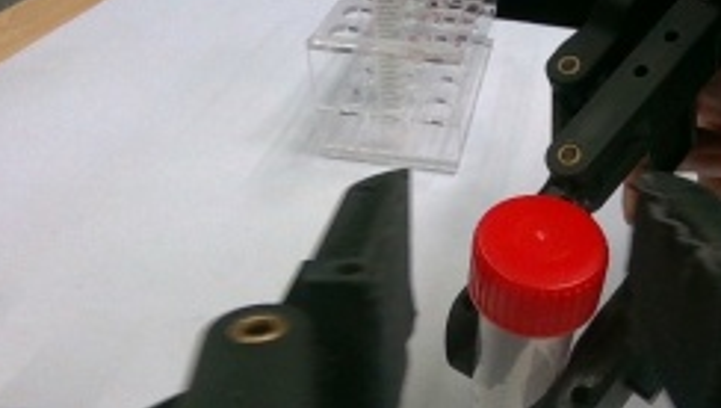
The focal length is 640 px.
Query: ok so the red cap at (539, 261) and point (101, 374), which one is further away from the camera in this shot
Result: point (101, 374)
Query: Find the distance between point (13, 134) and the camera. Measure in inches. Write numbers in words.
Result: sixteen inches
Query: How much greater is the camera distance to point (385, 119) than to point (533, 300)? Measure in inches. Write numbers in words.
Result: eleven inches
